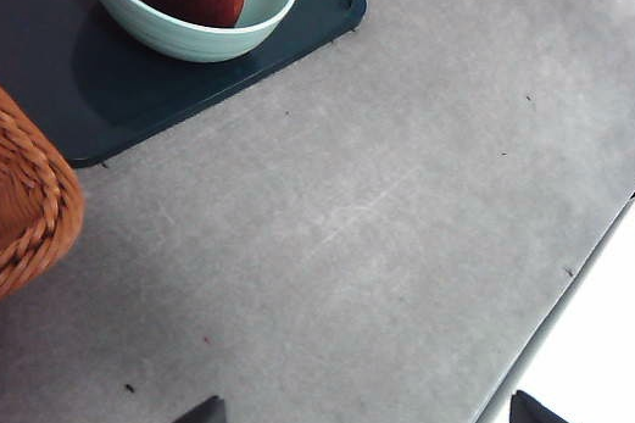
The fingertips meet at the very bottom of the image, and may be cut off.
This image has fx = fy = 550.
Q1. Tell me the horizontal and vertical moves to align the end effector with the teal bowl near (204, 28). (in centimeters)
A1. left 8.8 / up 9.1

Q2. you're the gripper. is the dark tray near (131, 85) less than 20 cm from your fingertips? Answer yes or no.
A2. No.

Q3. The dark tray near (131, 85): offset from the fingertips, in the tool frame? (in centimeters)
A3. left 13.9 / up 6.2 / forward 23.4

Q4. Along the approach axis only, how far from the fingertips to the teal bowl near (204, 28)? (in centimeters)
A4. 21.5

